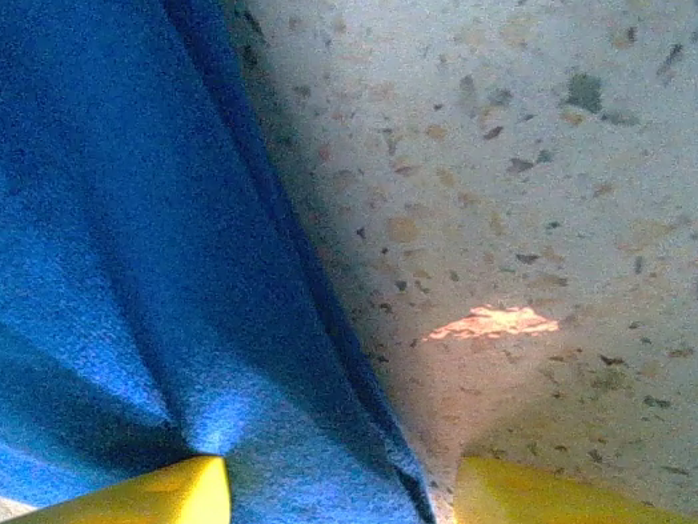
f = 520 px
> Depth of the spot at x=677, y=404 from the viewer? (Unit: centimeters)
6.7 centimeters.
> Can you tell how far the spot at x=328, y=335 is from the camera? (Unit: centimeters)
8.0 centimeters.
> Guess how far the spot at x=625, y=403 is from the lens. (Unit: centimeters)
7.0 centimeters.
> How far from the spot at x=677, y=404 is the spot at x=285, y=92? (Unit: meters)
0.065 meters.
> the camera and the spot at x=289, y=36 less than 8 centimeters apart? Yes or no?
Yes.
